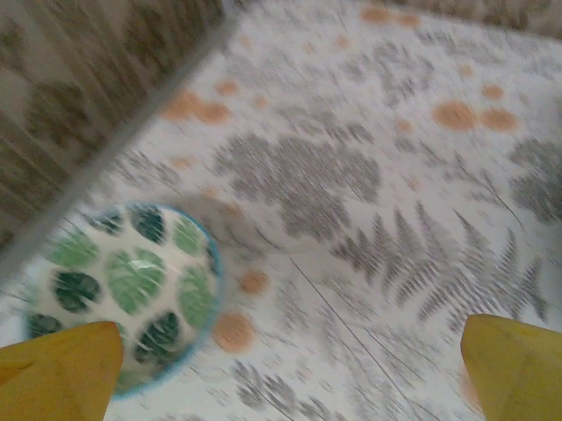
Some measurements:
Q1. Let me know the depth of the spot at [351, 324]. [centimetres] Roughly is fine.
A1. 24 cm from the camera.

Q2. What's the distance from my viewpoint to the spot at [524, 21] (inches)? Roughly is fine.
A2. 15 in.

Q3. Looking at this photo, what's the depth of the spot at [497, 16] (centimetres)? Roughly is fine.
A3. It's about 40 cm away.

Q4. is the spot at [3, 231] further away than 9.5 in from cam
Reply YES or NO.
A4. YES

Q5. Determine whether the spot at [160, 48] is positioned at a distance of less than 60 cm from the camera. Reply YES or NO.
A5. YES

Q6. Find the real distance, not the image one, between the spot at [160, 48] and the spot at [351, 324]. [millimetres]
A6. Straight line: 397 mm.

